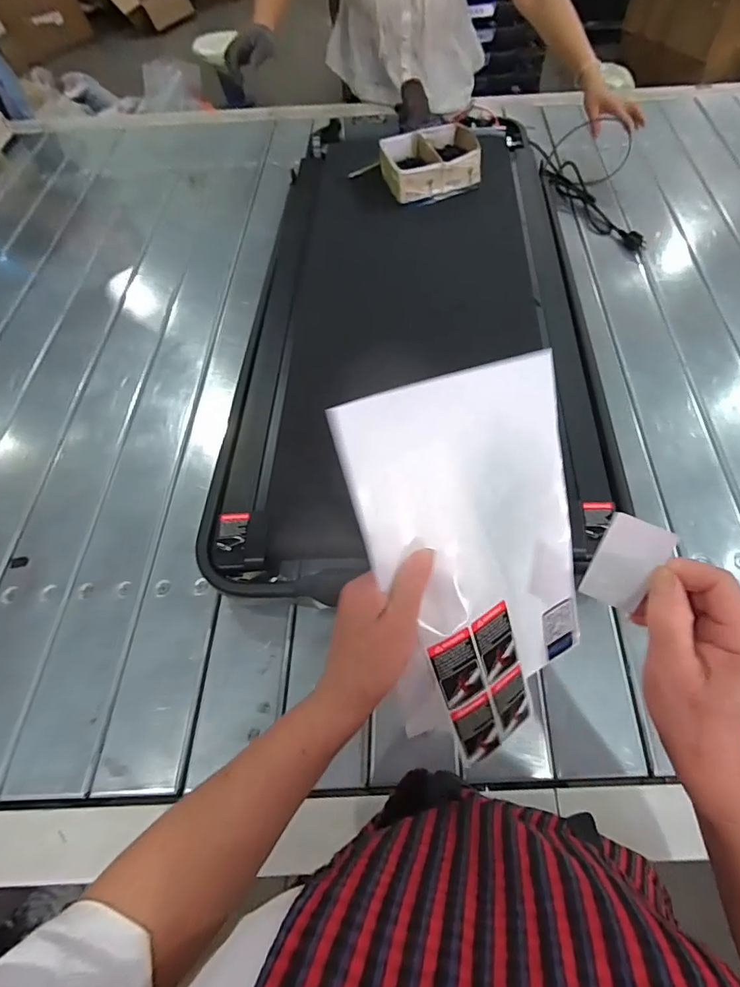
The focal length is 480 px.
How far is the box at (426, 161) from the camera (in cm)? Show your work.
Edges: (381, 174), (481, 152)
Physical size ≈ 19.7 cm
Apparent size = √((481 − 381)² + (174 − 152)²) = 102 px
Distance = focal length × physical size ÷ apparent size = 480 × 19.7 ÷ 102 = 92.7 cm
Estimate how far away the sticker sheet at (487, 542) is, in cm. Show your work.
Edges: (401, 387), (495, 750)
Physical size ≈ 28.4 cm
Apparent size = √((495 − 401)² + (750 − 387)²) = 375 px
Distance = focal length × physical size ÷ apparent size = 480 × 28.4 ÷ 375 = 36.4 cm
